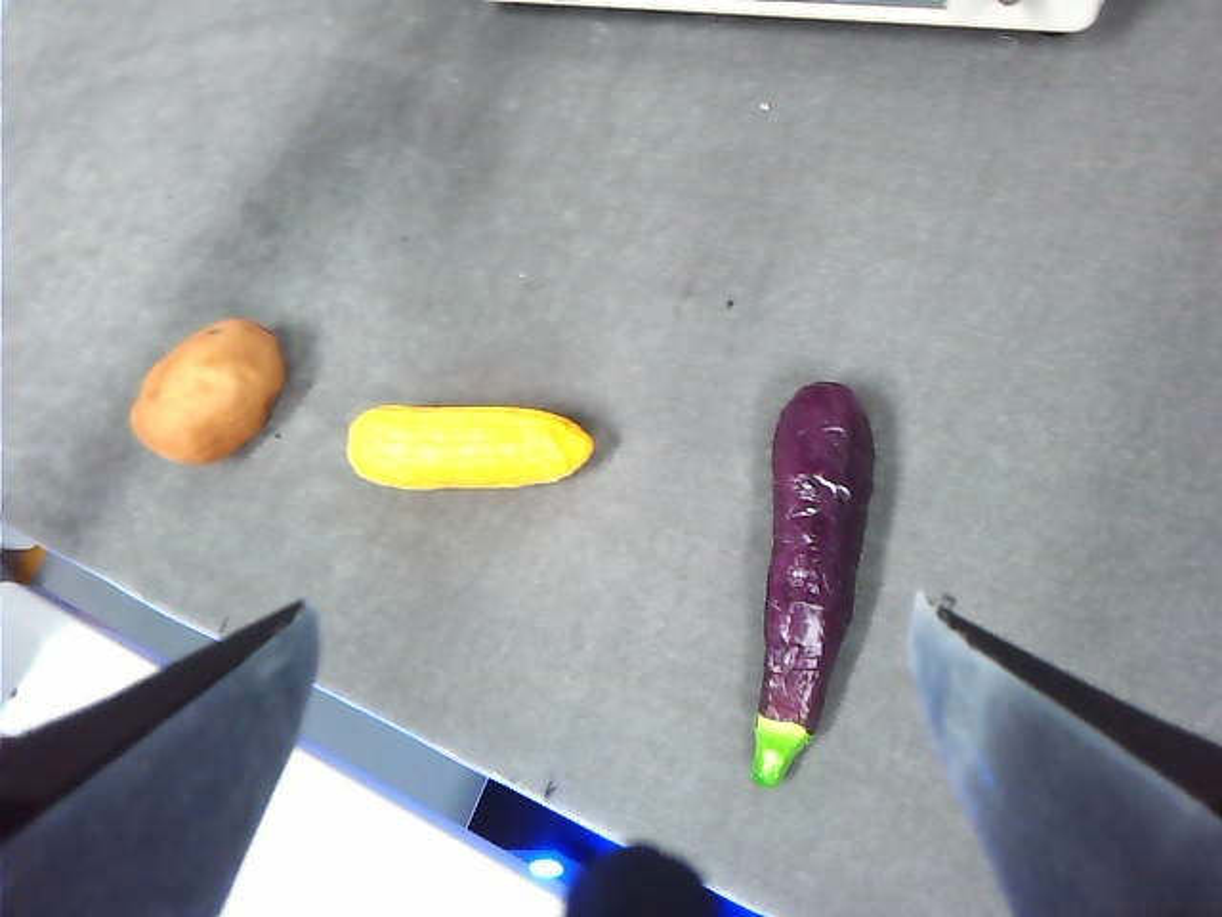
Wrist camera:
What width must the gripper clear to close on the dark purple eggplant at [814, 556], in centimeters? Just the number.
3.6
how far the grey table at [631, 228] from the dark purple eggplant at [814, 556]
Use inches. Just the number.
8.6
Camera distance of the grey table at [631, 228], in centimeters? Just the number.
46.9
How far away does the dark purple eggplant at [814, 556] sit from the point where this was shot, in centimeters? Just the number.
34.6
